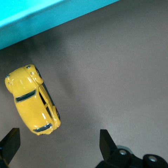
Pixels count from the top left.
The actual length of the car near <32, 105> is close to 10.4 centimeters.
The true width of the car near <32, 105> is 4.9 centimeters.
